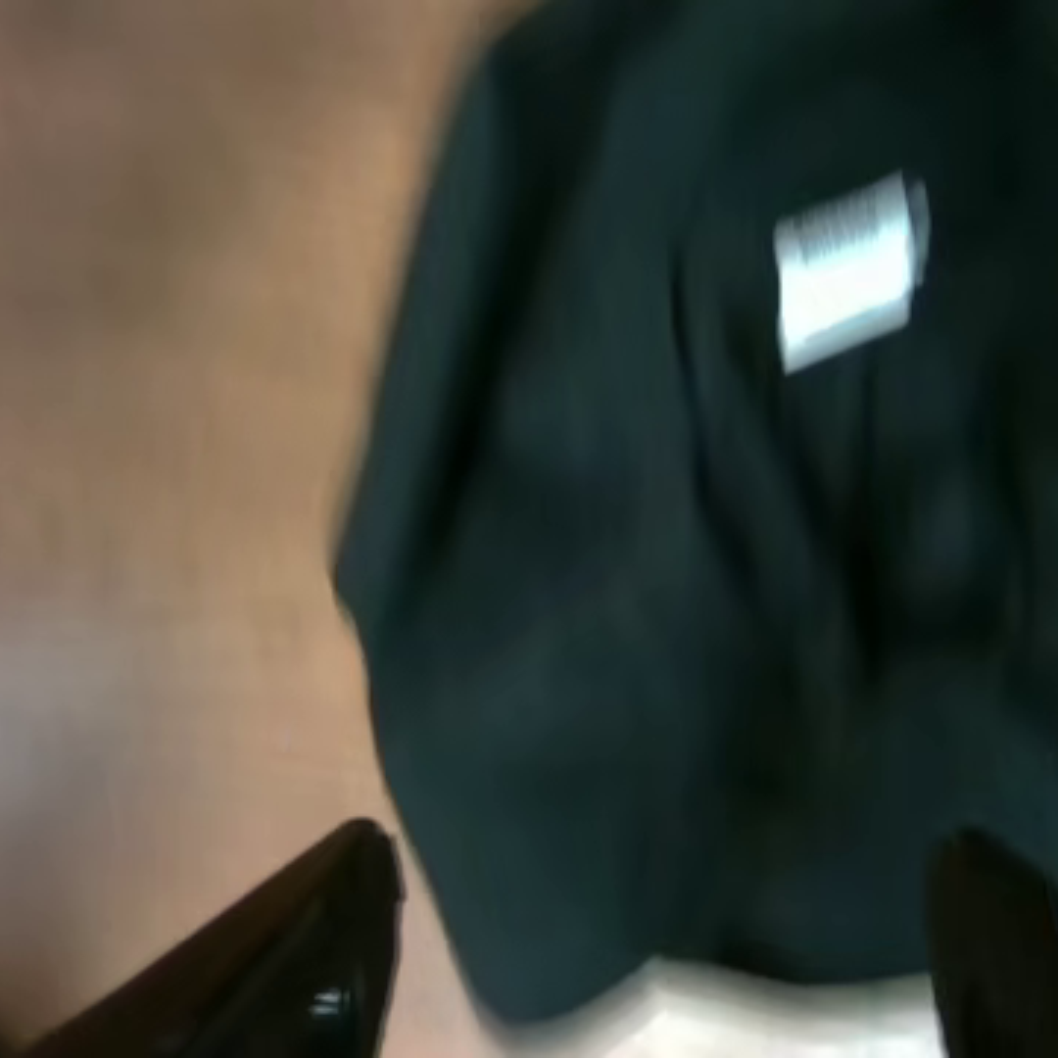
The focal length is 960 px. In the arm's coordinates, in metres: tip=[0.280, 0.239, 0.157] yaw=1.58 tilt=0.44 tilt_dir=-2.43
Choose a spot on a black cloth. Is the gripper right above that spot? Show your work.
Black cloth: at (756, 598)
Spot straight below the gripper: (839, 607)
Gap right in the picture ≈ -0.022 m
Gap up in the picture ≈ 0.001 m
Picture right, in the arm's axes = (cos(yaw), sin(yaw)) = (cos(1.58), sin(1.58)) = (-0.009, 1.000)
Picture up, in the arm's axes = (-sin(yaw), cos(yaw)) = (-1.000, -0.009)
Move = gap right × picture right + gap up × picture up = -0.022 × (-0.009, 1.000) + 0.001 × (-1.000, -0.009) = (-0.001, -0.022) m
New position = tip + move = (0.280, 0.239) + (-0.001, -0.022) = (0.279, 0.217) m
Length of the move = √((-0.001)² + (-0.022)²) = 0.022 m
Lined up (within 0.02 m)? 0.022 ≥ 0.02, so no
